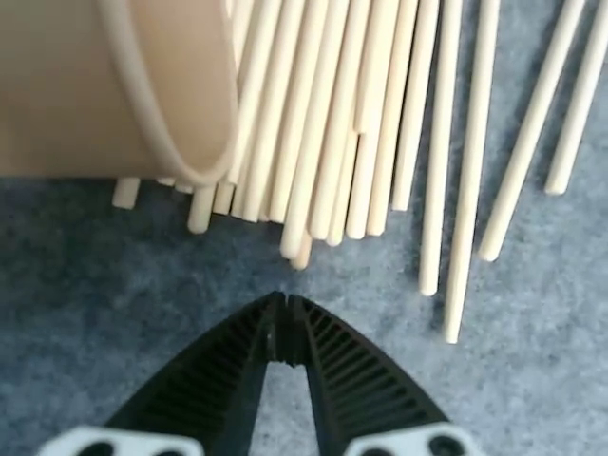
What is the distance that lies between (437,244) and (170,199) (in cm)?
9.0

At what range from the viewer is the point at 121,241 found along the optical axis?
0.137 metres

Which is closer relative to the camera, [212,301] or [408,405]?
[408,405]

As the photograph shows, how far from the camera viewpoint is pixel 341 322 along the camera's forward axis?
0.378ft

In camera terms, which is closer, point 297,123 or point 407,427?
point 407,427

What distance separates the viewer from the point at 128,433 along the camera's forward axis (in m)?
0.073

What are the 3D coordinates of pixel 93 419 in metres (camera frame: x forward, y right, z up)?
(0.130, -0.066, -0.058)

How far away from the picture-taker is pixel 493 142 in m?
0.155

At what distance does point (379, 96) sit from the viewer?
14.1 centimetres

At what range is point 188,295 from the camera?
0.138 m

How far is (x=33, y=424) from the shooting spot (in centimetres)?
12.5

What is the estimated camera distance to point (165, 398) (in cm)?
8.4

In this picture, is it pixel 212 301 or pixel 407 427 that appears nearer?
pixel 407 427

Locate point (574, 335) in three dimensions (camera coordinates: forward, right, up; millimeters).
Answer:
(151, 93, -38)

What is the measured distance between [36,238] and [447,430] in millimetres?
129

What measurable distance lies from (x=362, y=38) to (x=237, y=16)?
0.135ft

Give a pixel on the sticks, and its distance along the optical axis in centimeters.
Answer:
(252,95), 13.5 centimeters

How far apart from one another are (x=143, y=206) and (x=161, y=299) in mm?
31
